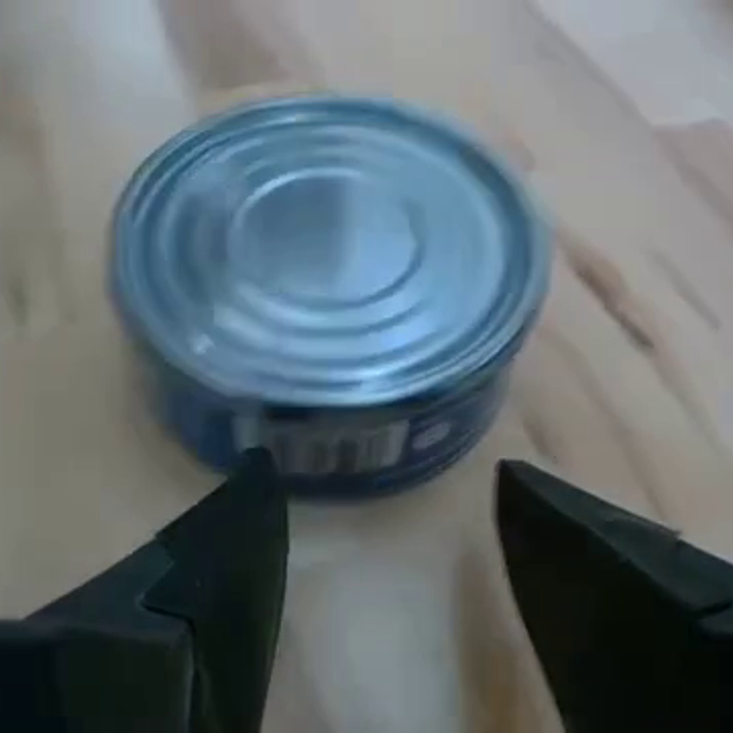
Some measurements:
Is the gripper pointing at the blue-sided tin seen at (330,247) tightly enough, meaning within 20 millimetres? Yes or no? No
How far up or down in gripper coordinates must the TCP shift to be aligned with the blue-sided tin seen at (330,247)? Up by 1.4 inches
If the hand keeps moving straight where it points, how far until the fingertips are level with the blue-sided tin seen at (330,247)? 0.8 inches
